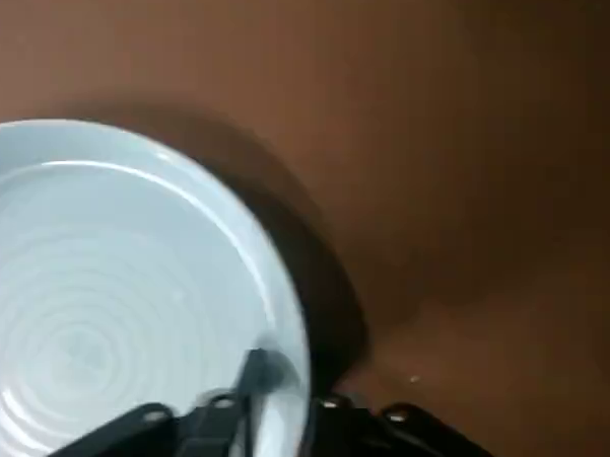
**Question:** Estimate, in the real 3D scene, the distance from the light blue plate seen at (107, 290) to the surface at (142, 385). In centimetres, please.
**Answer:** 4.2 cm.

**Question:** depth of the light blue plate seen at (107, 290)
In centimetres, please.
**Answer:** 16.2 cm.

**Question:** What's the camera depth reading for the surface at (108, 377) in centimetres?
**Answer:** 16.2 cm.

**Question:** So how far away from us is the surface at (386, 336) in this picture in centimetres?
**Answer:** 15.5 cm.

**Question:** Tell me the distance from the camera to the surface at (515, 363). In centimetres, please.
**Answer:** 15.5 cm.

